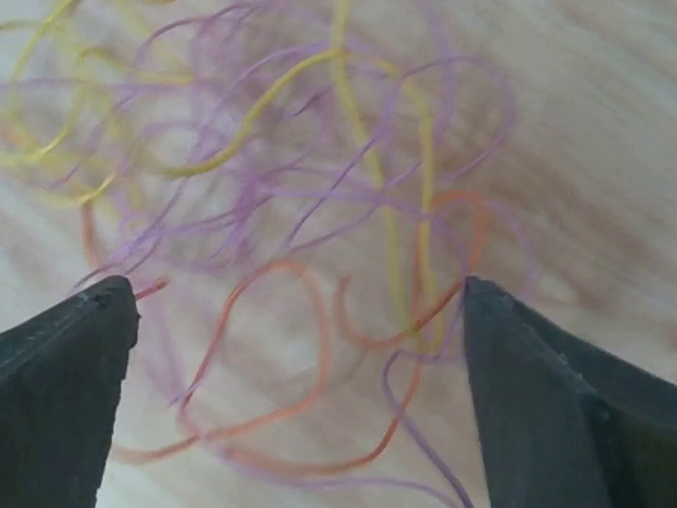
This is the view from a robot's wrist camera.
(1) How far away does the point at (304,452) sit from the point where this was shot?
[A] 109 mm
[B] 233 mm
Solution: [B] 233 mm
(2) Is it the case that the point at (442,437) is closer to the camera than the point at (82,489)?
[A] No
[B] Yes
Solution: [A] No
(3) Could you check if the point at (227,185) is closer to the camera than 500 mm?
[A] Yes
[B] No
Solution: [A] Yes
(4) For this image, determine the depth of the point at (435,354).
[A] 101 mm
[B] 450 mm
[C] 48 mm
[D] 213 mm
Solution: [D] 213 mm
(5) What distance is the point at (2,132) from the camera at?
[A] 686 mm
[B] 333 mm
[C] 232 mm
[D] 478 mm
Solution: [C] 232 mm
